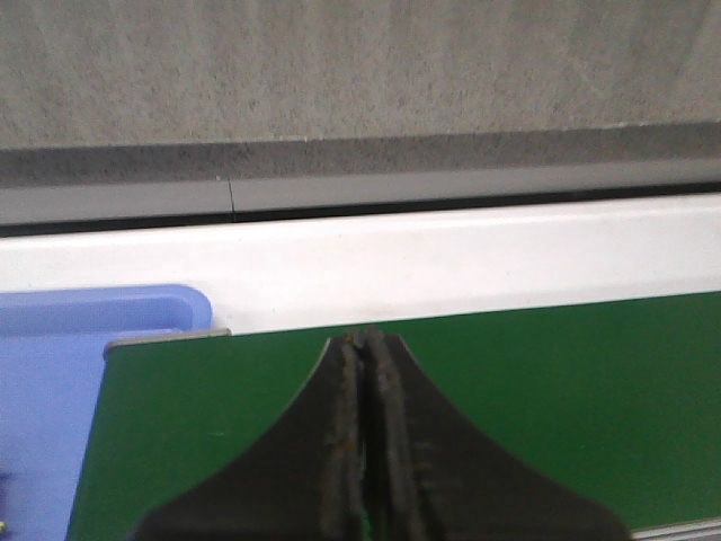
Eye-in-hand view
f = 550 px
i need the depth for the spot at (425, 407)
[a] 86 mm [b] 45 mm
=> a
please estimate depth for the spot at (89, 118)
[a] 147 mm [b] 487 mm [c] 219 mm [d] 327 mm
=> b
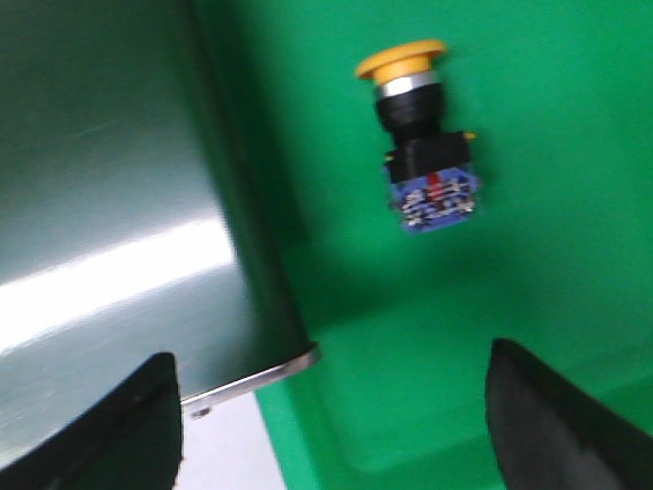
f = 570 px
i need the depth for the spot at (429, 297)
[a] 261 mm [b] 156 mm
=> a
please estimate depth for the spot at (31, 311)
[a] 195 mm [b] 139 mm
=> a
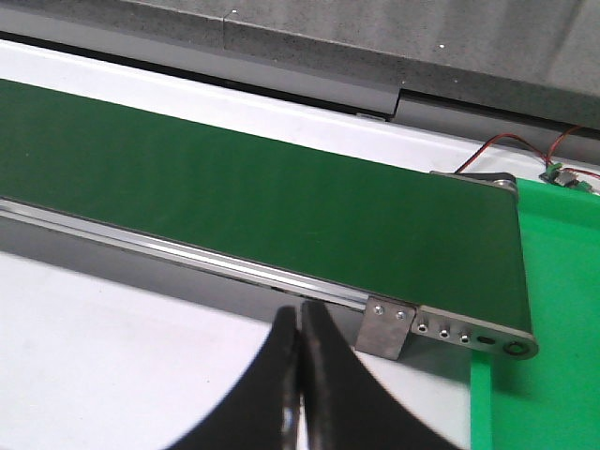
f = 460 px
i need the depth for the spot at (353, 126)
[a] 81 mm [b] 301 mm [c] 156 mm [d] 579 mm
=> d
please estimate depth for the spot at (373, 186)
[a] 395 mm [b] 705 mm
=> a
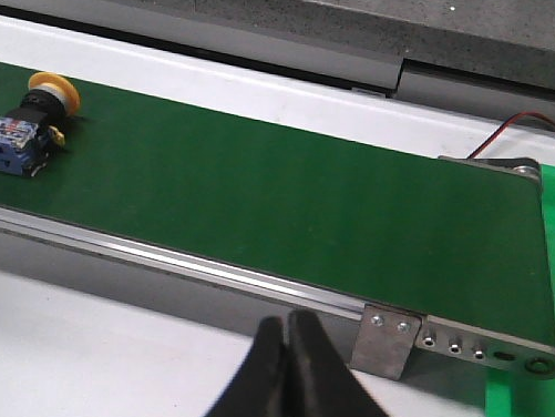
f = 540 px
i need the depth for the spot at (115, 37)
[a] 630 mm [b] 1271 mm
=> a
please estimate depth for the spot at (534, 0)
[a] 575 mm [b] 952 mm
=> a
